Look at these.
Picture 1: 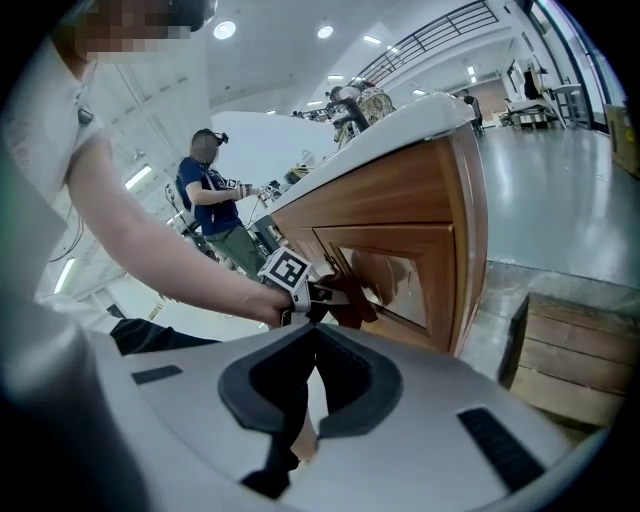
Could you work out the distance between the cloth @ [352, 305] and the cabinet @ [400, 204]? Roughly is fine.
25 cm

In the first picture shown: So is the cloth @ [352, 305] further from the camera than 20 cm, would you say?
yes

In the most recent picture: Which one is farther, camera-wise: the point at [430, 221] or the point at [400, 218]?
the point at [400, 218]

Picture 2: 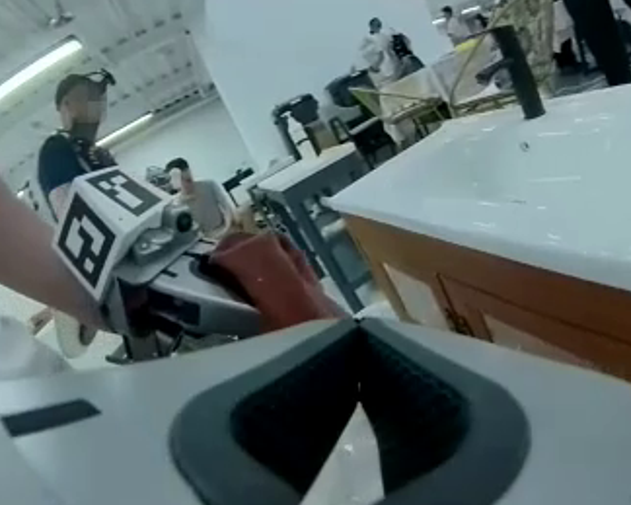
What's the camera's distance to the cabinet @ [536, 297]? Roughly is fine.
24 cm

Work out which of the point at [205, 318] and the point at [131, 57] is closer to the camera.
the point at [205, 318]

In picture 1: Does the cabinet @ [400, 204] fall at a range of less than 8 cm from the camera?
no

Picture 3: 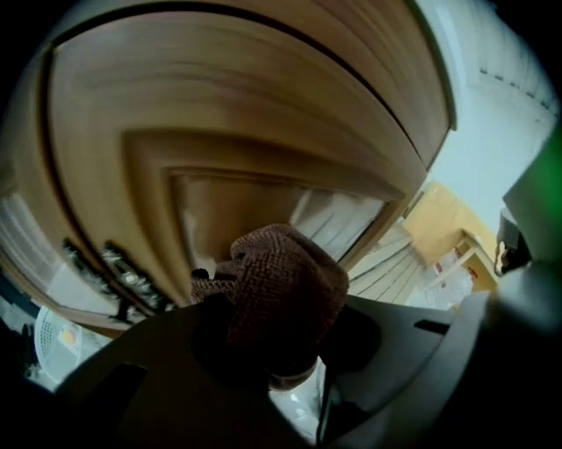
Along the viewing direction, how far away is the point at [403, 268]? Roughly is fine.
94 cm

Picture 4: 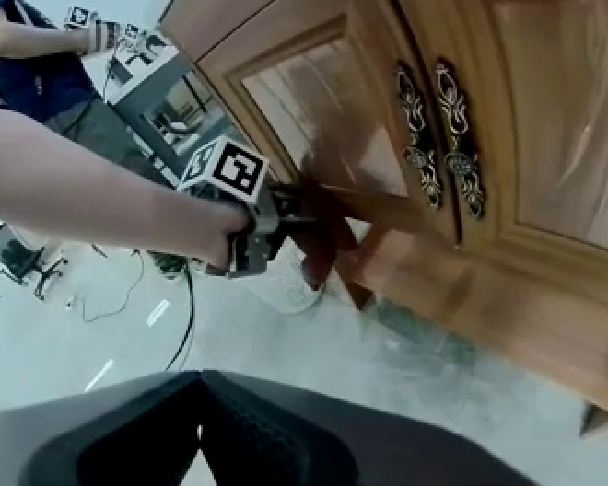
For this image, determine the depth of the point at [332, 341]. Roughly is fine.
71 cm

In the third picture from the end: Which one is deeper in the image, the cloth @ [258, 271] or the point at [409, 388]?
the cloth @ [258, 271]

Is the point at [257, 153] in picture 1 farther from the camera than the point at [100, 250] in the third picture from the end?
yes

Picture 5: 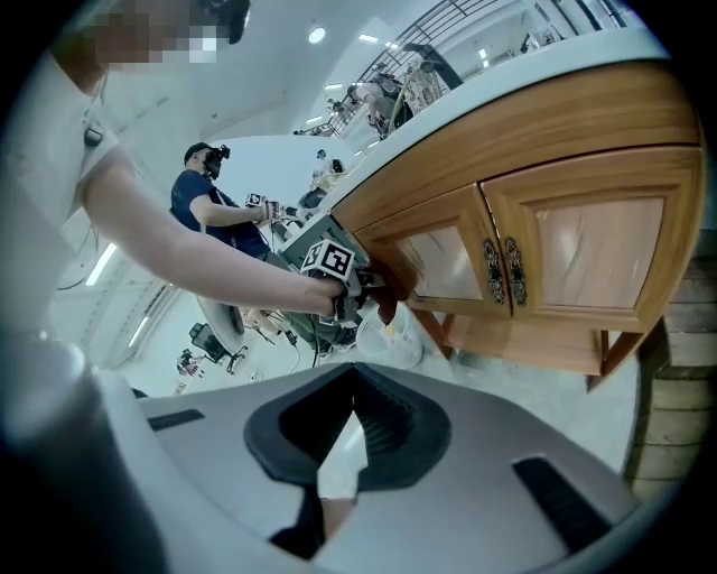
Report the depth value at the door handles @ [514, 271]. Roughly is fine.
20 cm

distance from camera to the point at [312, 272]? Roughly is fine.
32 cm

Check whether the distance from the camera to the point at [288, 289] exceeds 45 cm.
no

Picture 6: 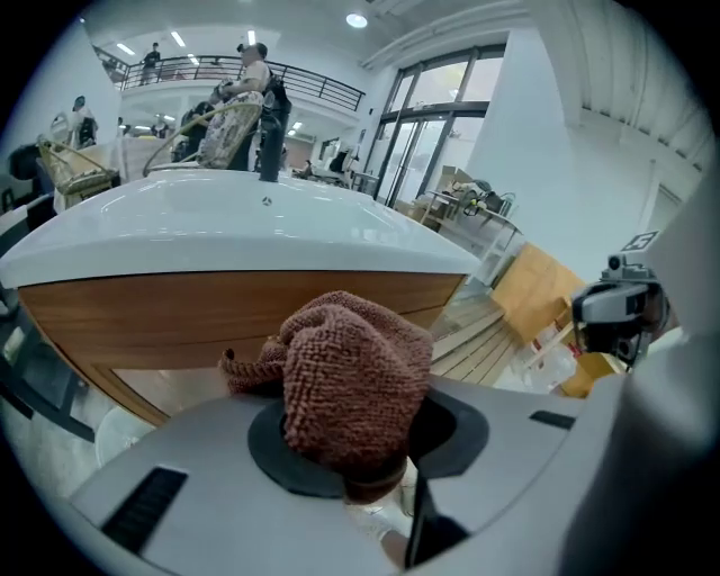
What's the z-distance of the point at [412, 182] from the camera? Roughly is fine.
325 cm

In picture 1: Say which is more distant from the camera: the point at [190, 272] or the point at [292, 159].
the point at [292, 159]

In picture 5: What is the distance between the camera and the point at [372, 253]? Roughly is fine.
39 cm

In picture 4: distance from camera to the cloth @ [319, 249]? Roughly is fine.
42 cm

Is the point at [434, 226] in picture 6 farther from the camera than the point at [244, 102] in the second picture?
no

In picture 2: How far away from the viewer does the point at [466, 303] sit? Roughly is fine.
39 cm

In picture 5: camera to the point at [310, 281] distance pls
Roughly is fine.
30 cm

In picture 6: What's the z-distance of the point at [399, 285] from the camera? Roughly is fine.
18 cm

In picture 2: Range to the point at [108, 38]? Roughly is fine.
250 cm

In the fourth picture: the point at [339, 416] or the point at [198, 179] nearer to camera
the point at [339, 416]

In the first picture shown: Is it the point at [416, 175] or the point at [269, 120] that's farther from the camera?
the point at [269, 120]

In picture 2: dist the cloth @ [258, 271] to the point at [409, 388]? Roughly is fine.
16 cm

